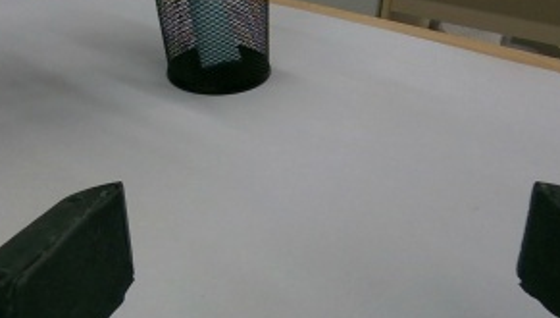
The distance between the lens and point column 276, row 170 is 24.1 cm.
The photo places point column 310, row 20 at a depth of 45.3 cm.
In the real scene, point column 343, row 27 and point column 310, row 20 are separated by 3.9 cm, point to point.
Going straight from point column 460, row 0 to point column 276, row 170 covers 133.7 cm.
